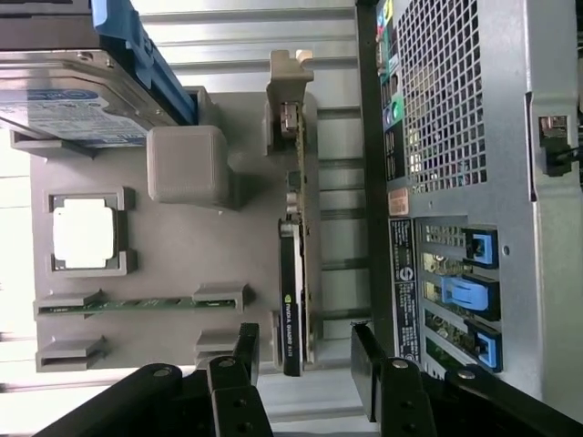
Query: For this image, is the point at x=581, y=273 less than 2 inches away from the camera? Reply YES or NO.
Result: NO
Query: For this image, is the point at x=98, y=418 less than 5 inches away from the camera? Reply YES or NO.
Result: YES
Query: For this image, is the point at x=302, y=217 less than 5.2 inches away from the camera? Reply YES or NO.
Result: NO
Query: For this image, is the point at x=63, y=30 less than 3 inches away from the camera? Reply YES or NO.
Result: NO
